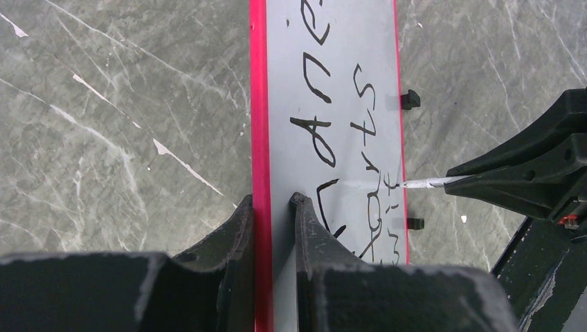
Operator: Check whether the distance from the camera to the surface at x=467, y=149 exceeds 20 centimeters. Yes or no?
Robot: yes
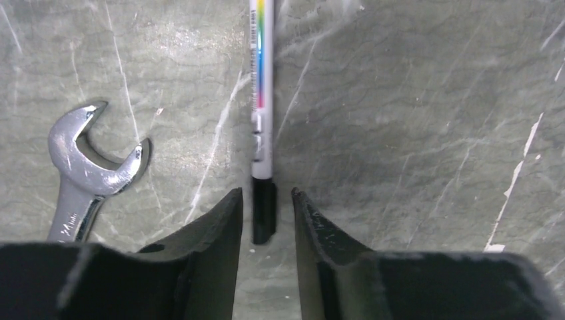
Operator: Check whether the distance from the camera to the surface at x=18, y=121 exceeds 29 centimeters. Yes or no?
Robot: no
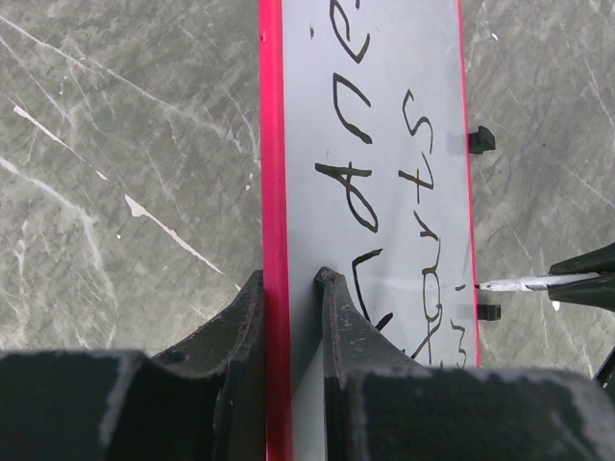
Operator: Check whether the distance from the camera to the surface at x=213, y=48 exceeds 20 centimeters. Yes or no?
Robot: yes
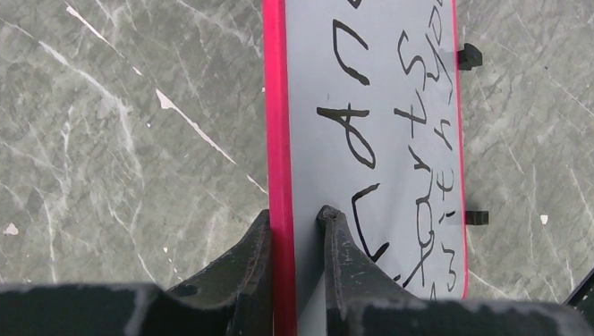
Operator: Check whether the distance from the camera to the surface at x=453, y=147 exceeds 70 centimeters. Yes or no?
Robot: no
